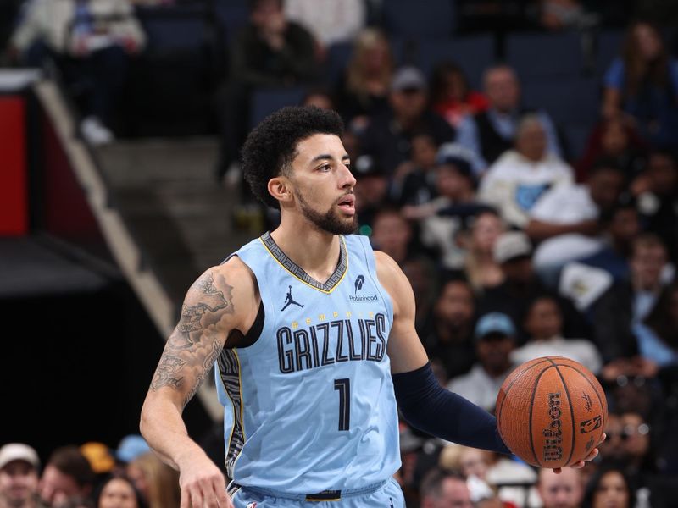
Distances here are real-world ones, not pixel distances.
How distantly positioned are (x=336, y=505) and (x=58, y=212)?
13868mm

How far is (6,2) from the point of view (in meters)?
24.1

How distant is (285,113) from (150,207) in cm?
1223

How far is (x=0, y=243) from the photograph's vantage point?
21.1 meters

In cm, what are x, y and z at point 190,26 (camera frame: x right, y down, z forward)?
(-132, -201, 2227)

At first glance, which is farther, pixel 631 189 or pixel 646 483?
pixel 631 189

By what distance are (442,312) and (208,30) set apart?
6.76 m

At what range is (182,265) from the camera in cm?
1911

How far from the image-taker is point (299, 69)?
20.2m

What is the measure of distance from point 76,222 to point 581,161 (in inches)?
164

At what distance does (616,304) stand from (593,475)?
2802 mm

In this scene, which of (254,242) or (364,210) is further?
(364,210)

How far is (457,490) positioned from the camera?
488 inches

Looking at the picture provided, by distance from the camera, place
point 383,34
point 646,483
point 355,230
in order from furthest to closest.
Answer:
point 383,34, point 646,483, point 355,230

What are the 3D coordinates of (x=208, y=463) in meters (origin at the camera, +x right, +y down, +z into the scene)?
(-0.33, 0.54, 6.43)

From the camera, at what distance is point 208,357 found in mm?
7258

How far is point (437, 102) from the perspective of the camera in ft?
66.0

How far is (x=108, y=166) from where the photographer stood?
20719mm

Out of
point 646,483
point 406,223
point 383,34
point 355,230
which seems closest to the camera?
point 355,230

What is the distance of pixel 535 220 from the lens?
695 inches

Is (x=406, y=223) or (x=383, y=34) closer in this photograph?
(x=406, y=223)

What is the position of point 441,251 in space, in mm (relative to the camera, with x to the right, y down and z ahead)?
(711, -15, 17516)

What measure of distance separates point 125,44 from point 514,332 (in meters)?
6.50
